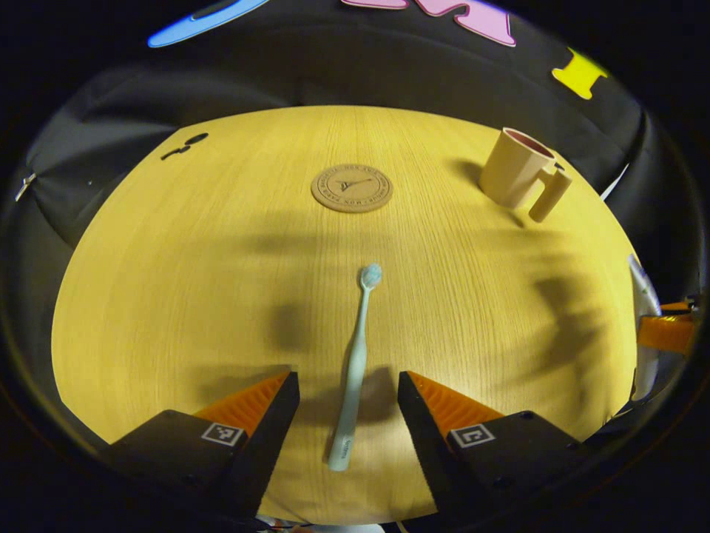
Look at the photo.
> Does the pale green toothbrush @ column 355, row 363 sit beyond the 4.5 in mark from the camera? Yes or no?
yes
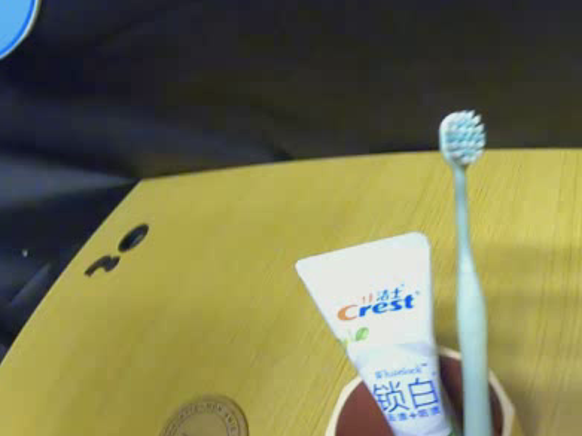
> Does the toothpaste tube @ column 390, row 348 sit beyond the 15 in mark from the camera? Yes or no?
no
